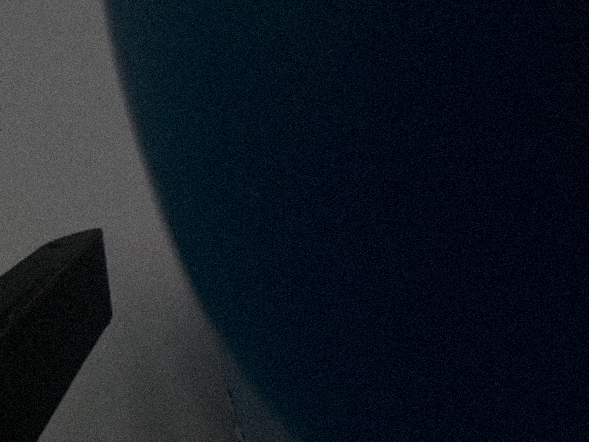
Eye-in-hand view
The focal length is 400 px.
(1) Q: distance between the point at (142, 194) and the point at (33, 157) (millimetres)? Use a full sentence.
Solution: The estimated distance from the point at (33, 157) to the point at (142, 194) is 65 mm.
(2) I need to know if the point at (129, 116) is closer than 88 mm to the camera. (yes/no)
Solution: No.
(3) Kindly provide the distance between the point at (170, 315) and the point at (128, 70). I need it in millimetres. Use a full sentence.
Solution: From the point at (170, 315) to the point at (128, 70) it is 162 mm.
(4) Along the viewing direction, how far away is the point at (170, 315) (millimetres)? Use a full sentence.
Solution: Along the camera's viewing axis, the point at (170, 315) is 164 mm out.
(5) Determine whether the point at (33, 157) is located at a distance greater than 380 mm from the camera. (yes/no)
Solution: No.
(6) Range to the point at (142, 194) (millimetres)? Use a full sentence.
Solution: The point at (142, 194) is at a depth of 193 mm.
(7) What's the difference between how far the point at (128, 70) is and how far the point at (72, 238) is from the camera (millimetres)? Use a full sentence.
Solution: Behind the point at (72, 238), at a greater camera distance, sits the point at (128, 70), by 155 mm.
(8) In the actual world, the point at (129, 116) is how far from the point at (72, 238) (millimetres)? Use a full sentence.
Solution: The estimated distance from the point at (72, 238) to the point at (129, 116) is 156 mm.
